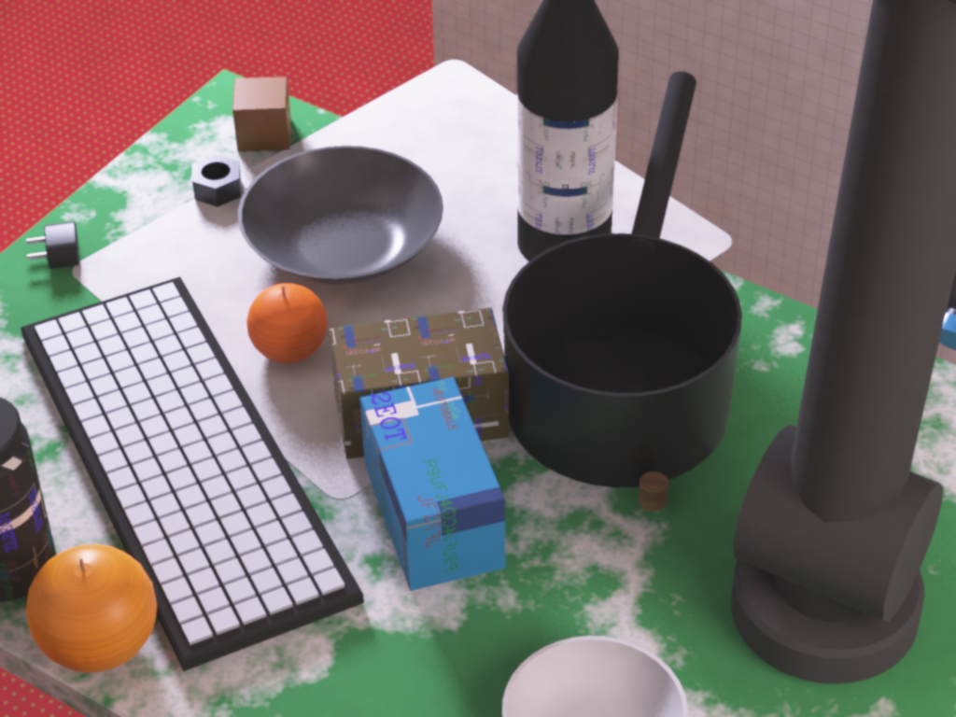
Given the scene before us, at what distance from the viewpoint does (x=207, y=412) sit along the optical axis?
155.5cm

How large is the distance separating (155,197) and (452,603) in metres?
0.499

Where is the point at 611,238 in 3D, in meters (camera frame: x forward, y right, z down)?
(1.572, 0.099, -0.089)

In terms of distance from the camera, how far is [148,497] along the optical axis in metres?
1.496

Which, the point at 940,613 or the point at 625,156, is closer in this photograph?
the point at 940,613

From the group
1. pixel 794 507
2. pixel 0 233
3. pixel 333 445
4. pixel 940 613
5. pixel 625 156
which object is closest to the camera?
pixel 794 507

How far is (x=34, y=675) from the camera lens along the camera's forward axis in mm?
1423

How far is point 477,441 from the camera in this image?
1454 mm

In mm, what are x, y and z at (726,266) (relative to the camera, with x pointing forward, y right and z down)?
(2176, 254, -94)

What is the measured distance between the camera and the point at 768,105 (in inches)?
79.26

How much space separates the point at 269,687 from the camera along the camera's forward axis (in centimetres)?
139.7

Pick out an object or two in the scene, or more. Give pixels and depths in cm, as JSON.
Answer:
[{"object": "cylinder", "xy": [653, 491], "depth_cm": 148.8}, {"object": "pot", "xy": [624, 340], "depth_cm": 162.2}]

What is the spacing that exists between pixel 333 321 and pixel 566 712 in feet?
1.348

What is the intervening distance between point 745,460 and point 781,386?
8.2cm

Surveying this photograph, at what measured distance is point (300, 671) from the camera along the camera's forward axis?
4.613ft

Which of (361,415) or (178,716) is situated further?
(361,415)

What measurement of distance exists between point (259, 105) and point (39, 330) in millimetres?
286

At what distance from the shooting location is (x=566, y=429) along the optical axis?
1.491 metres
